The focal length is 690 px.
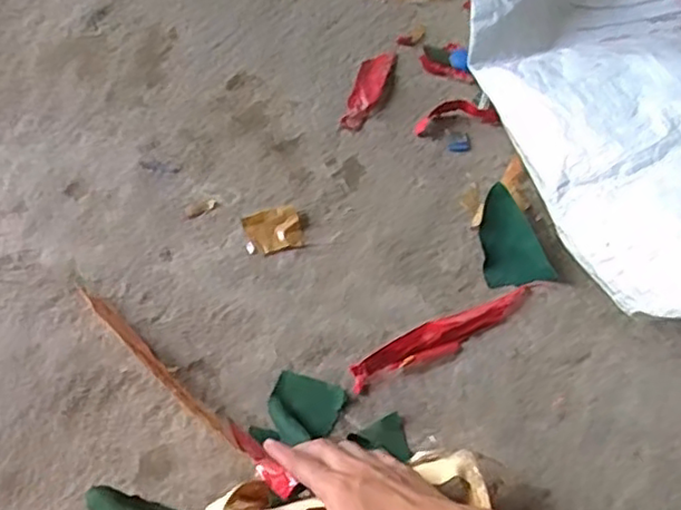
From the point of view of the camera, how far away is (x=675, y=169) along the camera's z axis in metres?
0.501

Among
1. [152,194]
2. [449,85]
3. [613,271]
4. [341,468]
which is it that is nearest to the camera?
[341,468]

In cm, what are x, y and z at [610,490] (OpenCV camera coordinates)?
(20.2, 17.7, 52.2)

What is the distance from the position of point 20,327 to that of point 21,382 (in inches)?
1.79

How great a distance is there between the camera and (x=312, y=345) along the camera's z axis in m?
0.561

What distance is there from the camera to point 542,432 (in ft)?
1.763

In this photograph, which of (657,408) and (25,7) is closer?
(657,408)

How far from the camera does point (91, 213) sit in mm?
607

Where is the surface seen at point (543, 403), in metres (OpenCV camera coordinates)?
(0.160, 0.117, 0.547)

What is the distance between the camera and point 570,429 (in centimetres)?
54.0

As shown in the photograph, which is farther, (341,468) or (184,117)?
(184,117)

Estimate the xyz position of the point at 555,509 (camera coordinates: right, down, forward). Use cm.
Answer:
(15.8, 18.7, 51.1)

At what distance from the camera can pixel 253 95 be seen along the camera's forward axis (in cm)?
67.1

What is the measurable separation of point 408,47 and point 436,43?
29 mm

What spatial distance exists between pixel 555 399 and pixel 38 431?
0.405 metres

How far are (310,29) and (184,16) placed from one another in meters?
0.132

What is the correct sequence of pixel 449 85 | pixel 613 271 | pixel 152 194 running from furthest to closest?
pixel 449 85
pixel 152 194
pixel 613 271

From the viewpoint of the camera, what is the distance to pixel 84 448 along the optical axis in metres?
0.526

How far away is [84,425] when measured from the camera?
1.751 feet

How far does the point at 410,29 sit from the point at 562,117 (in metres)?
0.221

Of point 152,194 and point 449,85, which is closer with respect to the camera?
point 152,194

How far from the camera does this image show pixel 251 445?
0.509 m

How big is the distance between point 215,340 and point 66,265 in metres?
0.146
